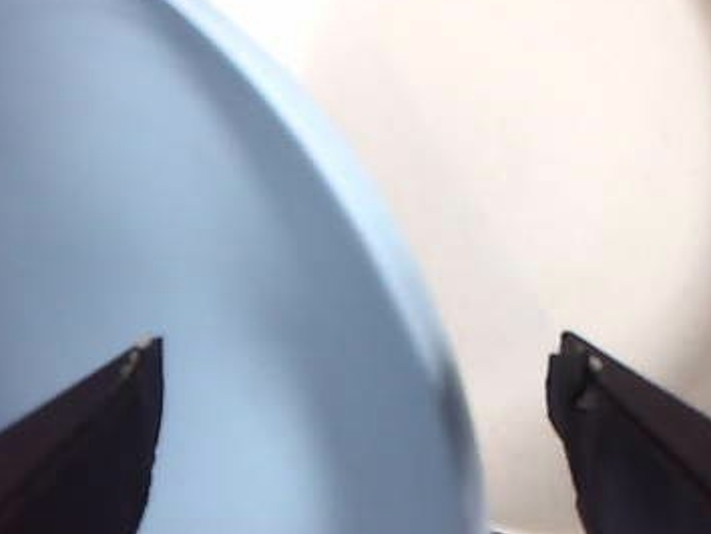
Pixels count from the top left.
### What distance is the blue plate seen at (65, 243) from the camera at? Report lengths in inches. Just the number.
8

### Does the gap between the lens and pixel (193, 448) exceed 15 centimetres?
Yep

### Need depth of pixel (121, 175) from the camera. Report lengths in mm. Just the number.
193

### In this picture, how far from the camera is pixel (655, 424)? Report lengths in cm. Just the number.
10

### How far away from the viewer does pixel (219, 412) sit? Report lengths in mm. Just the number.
201

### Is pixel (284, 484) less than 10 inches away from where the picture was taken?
Yep

